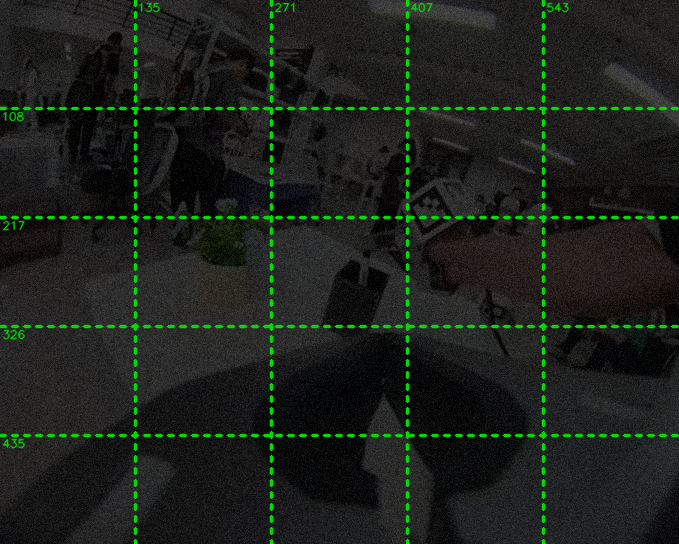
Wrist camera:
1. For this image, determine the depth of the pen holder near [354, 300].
Its depth is about 0.39 meters.
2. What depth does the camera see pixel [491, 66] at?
Its depth is about 1.72 meters.
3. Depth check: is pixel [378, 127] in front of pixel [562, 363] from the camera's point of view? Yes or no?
No.
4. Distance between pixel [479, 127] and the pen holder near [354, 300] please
Approximately 5.16 meters.
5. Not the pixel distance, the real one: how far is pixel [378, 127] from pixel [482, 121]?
Roughly 2.28 meters.
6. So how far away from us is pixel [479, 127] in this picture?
It's about 3.45 meters away.
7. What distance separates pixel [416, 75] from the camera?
2.72 meters, roughly.
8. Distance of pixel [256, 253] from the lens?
Maybe 0.37 meters.
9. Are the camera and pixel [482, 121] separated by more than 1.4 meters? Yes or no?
Yes.
